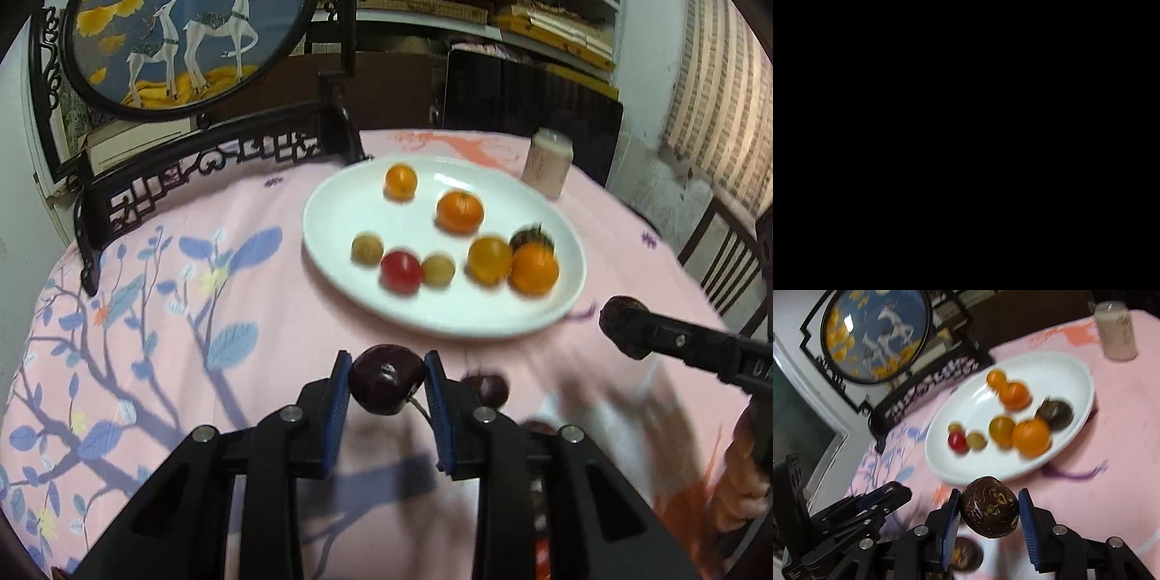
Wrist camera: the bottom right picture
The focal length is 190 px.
65 mm: is the wrinkled dark brown passion-fruit-like ball at 990,511 wider than that? Answer yes or no. No.
